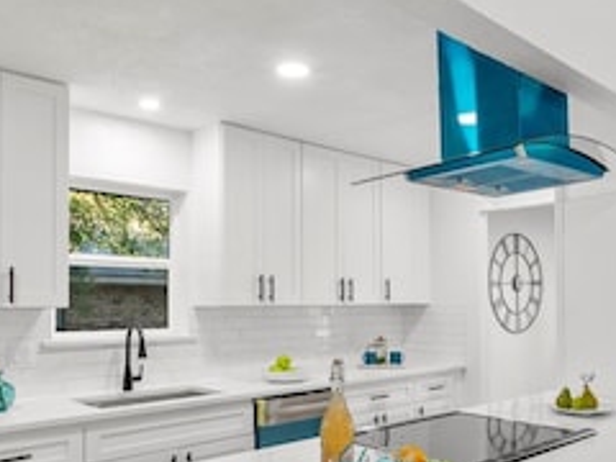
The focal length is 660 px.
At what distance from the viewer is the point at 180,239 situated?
4.23m

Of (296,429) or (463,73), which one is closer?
(463,73)

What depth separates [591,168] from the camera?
2.17 meters

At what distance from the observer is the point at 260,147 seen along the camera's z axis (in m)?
4.24

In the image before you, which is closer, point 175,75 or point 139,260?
point 175,75

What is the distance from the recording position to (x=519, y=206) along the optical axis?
516cm

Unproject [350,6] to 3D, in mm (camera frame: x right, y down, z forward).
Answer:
(164, -810, 2510)

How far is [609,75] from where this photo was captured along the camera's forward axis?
1981mm

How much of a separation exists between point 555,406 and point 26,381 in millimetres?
2551

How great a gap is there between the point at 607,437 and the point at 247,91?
7.67ft

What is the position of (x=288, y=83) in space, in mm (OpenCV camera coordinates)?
(-83, -711, 3362)

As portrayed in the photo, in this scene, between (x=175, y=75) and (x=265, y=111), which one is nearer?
(x=175, y=75)

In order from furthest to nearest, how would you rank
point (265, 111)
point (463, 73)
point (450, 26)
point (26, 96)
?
1. point (265, 111)
2. point (26, 96)
3. point (463, 73)
4. point (450, 26)

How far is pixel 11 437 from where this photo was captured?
2763 millimetres

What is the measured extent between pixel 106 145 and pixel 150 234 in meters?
0.60

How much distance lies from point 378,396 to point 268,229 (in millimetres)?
1347

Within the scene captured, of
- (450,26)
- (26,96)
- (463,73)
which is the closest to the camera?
(450,26)

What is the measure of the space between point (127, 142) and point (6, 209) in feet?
3.26

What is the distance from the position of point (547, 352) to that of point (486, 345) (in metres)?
0.47

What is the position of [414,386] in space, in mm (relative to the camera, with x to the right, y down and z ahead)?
(778, 1131, 4669)

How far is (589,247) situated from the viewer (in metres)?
3.01

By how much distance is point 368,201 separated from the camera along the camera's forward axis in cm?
490

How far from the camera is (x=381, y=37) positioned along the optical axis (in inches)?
109
